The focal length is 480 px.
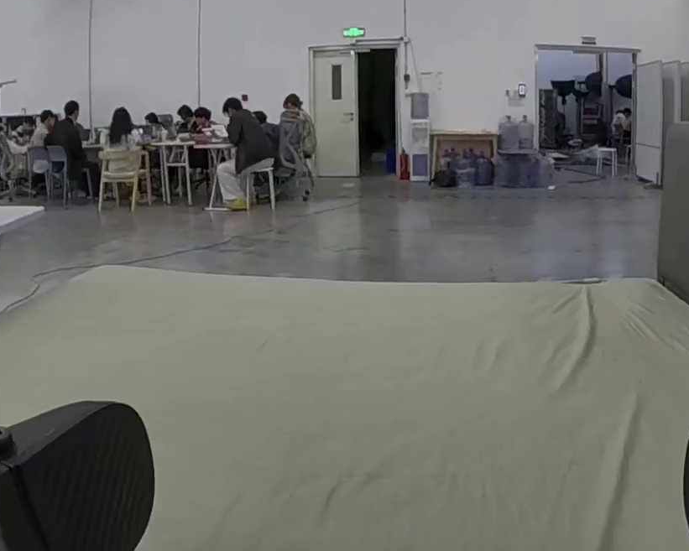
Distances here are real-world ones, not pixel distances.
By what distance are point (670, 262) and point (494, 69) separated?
6004mm

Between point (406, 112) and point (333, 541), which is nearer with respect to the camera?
point (333, 541)

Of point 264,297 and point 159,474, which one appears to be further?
point 264,297

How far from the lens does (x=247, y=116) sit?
4.805 metres

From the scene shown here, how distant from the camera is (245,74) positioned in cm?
701.6

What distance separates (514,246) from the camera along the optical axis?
361.9cm

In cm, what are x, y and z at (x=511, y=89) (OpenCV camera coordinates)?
(243.7, -269.9, 629.7)

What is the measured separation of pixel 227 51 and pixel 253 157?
3.197 metres

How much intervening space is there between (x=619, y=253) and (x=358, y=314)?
2.814 m

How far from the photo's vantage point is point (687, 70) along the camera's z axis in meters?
4.736

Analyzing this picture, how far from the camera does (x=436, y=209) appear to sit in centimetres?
506.8

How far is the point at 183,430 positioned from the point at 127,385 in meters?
0.217

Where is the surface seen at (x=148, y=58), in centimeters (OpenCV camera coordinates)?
(-351.5, -353.4, 724.2)

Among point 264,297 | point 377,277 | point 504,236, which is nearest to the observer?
point 264,297

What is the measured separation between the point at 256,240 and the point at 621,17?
6207 mm

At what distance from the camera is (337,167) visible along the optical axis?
287.28 inches

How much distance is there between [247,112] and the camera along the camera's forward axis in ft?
15.905

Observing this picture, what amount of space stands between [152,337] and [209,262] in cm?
234.7

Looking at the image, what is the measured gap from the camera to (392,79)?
685.7cm

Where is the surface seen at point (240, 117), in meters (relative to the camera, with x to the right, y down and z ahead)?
(-1.132, -1.615, 4.780)

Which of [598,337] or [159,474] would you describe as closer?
[159,474]

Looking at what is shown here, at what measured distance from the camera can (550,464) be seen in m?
0.668

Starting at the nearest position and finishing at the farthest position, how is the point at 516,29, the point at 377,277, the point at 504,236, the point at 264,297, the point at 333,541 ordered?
the point at 333,541 < the point at 264,297 < the point at 377,277 < the point at 504,236 < the point at 516,29
